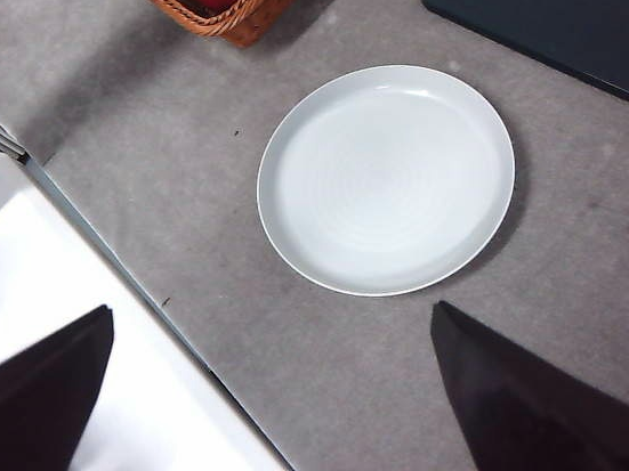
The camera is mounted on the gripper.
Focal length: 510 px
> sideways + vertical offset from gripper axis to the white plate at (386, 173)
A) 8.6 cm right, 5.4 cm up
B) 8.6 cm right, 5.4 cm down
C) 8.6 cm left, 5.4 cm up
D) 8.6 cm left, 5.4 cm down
B)
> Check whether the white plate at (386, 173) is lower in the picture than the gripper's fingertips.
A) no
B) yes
A)
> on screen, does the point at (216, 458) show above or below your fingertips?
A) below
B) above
A)
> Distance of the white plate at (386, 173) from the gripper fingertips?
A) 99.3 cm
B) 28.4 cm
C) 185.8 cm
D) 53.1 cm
B)
